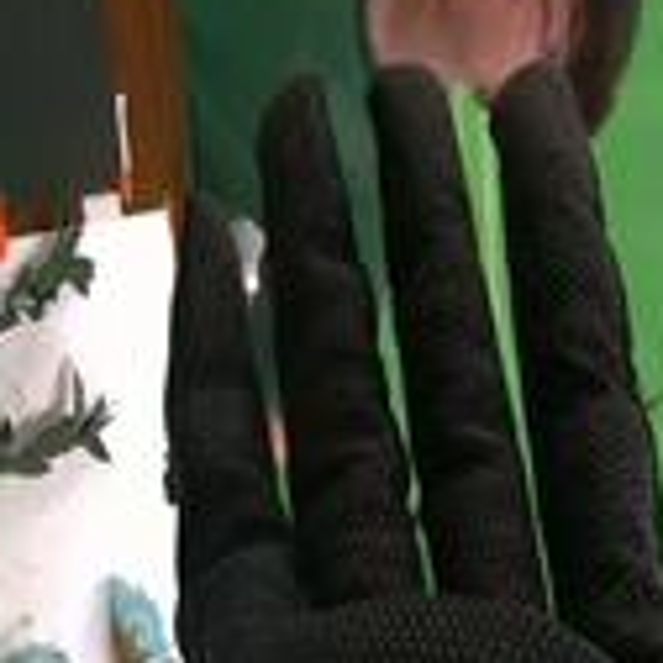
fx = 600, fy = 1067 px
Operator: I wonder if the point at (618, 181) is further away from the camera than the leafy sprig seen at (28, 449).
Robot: yes
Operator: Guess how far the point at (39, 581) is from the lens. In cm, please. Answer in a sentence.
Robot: The distance between the lens and the point at (39, 581) is 26.8 cm.
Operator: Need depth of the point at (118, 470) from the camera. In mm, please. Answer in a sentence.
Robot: Seen from the camera, the point at (118, 470) lies at a depth of 345 mm.
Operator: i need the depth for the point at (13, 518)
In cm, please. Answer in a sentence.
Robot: The point at (13, 518) lies at roughly 25.6 cm from the camera.
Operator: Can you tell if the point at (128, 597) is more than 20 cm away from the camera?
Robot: yes
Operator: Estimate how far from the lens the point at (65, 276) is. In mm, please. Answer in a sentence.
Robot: Relative to the camera, the point at (65, 276) sits at a depth of 298 mm.
